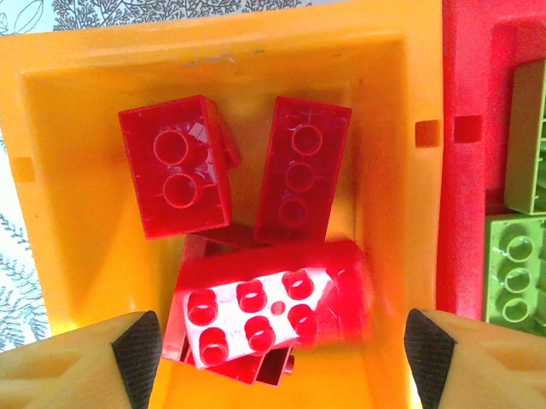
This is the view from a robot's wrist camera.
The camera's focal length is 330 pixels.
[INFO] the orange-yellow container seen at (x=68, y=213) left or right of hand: left
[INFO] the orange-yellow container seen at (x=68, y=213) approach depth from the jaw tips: 2.1 cm
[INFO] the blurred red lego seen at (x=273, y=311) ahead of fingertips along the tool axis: 2.2 cm
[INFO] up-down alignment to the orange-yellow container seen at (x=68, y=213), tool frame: 2.5 cm up
